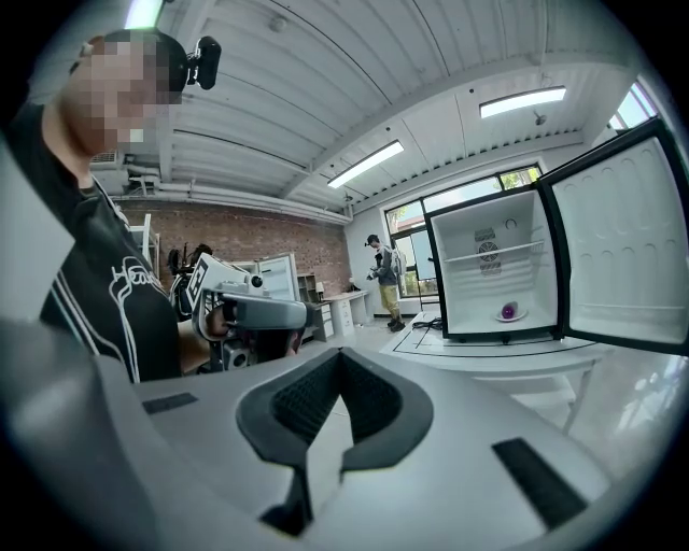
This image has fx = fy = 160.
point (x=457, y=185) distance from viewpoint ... 2.758 m.
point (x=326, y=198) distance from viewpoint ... 3.377 m.
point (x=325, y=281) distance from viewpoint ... 3.580 m.
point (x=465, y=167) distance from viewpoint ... 2.306 m.
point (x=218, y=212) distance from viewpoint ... 2.065 m.
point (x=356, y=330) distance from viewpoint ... 3.156 m.
